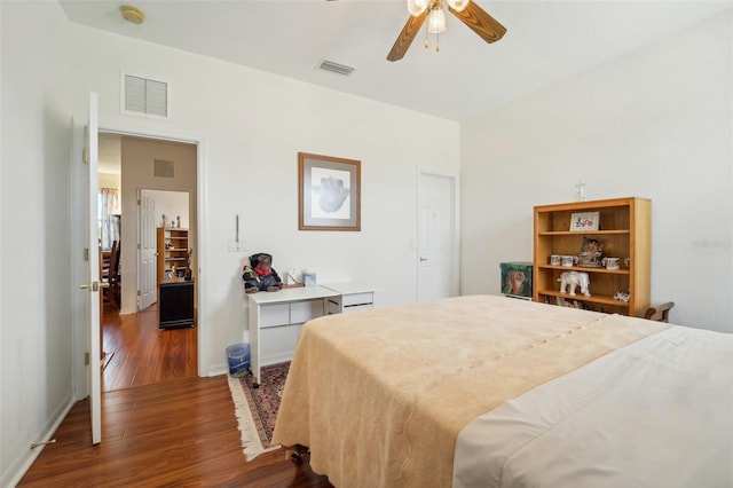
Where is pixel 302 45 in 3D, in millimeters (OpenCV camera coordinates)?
(-523, -1634, 2537)

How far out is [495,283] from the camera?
12.3ft

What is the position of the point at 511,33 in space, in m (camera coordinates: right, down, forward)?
(1.12, -1.63, 2.39)

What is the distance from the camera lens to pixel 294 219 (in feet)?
10.2

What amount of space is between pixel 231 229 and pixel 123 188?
2.97m

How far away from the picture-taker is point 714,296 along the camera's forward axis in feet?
7.34

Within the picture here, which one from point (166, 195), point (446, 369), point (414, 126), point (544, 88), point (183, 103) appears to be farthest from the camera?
point (166, 195)

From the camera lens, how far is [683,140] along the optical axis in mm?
2367

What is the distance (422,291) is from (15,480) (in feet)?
11.4

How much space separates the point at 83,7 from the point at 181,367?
9.46ft

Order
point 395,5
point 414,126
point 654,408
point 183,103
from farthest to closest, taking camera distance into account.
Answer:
point 414,126 > point 183,103 > point 395,5 > point 654,408

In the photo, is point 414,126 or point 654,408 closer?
point 654,408

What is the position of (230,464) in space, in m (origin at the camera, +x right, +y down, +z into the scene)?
(-0.71, 1.16, 1.62)

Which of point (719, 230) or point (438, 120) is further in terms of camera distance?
point (438, 120)

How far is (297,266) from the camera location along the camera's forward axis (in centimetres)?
312

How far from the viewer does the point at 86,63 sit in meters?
2.33

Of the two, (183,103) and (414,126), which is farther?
(414,126)

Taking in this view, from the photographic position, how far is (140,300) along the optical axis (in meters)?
5.04

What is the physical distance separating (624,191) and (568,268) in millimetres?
797

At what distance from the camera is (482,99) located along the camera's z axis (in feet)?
11.5

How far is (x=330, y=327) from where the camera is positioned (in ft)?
4.83

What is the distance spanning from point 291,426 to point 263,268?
160 centimetres

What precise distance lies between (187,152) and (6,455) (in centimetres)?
408
